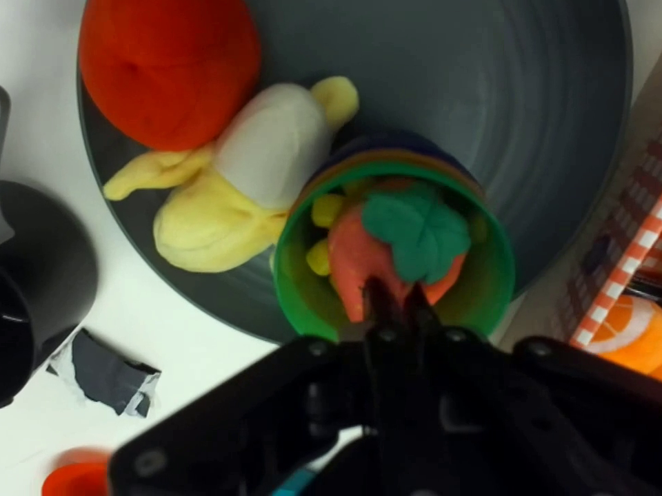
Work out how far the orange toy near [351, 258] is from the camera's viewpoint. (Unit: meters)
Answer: 0.160 meters.
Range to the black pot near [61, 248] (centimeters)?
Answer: 27.7 centimeters.
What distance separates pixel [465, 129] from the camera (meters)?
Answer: 0.263 meters.
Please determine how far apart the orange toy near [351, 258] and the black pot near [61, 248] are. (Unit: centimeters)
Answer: 19.8 centimeters.
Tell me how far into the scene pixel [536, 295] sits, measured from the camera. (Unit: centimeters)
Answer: 27.8 centimeters.
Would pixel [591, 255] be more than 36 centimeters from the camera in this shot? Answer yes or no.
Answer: No.
